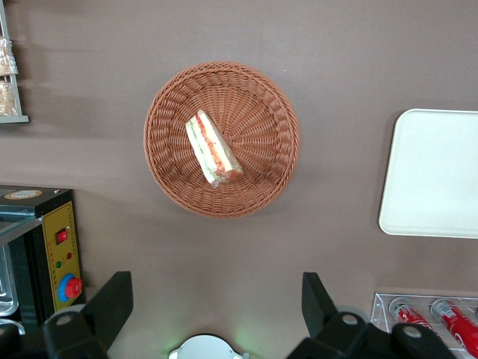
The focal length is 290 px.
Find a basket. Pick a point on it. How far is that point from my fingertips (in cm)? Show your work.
Where the fingertips would meet: at (219, 276), depth ≈ 16.3 cm
Basket: at (266, 113), depth ≈ 56.2 cm
Forward = object depth - fingertip depth = 56.2 - 16.3 = 39.9 cm
Right of the fingertips ≈ 6.1 cm
Down from the fingertips ≈ -18.8 cm
Straight-line distance = √(forward² + right² + down²) = √(39.9² + 6.1² + (-18.8)²) = 44.5 cm
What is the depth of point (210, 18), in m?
0.534
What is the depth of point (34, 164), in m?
0.618
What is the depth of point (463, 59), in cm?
53.8
